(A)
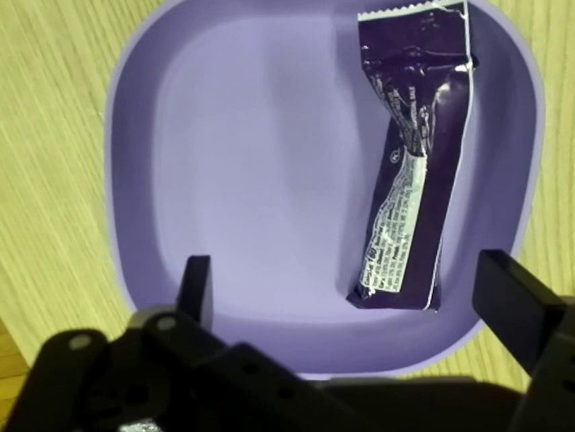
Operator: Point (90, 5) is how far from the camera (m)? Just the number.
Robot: 0.21
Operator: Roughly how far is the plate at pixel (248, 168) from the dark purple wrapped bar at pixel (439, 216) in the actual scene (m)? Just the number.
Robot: 0.09
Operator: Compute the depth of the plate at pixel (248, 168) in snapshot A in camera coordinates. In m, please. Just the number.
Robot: 0.24
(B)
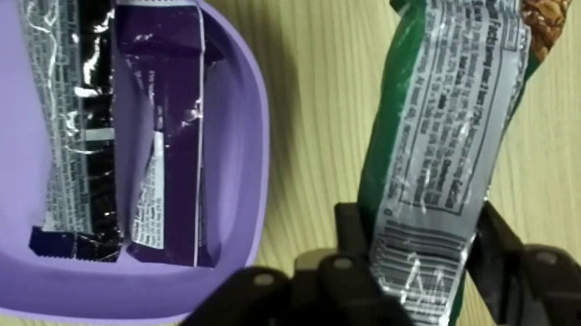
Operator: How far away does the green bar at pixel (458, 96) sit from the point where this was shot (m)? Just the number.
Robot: 0.14
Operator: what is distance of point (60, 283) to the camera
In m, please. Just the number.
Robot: 0.31
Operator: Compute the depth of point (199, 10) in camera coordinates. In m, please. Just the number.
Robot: 0.24
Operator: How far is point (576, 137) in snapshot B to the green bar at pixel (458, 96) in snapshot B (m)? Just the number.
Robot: 0.20
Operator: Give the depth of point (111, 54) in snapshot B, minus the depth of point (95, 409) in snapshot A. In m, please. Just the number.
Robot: 0.15
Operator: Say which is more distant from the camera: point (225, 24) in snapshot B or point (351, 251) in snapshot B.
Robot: point (225, 24) in snapshot B
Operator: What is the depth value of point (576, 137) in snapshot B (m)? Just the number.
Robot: 0.30
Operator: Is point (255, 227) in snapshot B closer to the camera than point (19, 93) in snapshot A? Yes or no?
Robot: no
